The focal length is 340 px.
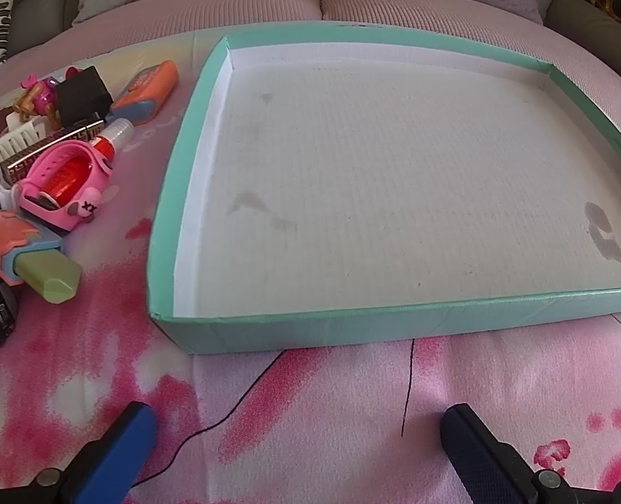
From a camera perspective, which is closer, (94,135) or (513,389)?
(513,389)

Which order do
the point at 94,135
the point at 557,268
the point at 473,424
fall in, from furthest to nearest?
the point at 94,135, the point at 557,268, the point at 473,424

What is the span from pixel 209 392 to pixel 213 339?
2.1 centimetres

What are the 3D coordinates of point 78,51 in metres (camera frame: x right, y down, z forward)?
(-0.378, -0.364, 0.409)

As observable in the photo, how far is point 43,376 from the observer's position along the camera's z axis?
0.101 m

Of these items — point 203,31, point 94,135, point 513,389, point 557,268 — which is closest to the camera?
point 513,389

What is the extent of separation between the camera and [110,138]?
0.599 ft

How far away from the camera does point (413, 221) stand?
14.7 centimetres

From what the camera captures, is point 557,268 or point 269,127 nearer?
point 557,268

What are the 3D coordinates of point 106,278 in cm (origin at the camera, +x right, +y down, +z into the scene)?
(-8.9, 0.9, 13.1)

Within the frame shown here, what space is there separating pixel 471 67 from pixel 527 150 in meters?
0.113

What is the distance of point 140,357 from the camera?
0.110 meters

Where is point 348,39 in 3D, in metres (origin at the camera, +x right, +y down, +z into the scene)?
(0.031, -0.169, 0.231)

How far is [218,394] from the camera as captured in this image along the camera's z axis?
104mm

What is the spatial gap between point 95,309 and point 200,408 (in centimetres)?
6.4

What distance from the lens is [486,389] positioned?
0.338 ft

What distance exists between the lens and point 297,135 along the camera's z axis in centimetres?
18.2

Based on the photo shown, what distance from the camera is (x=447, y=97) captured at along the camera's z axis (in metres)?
0.215

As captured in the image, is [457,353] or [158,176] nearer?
[457,353]

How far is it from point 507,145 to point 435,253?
112mm

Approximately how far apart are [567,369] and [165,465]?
15.6cm

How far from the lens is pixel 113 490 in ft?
0.205

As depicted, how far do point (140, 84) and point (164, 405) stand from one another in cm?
22.5
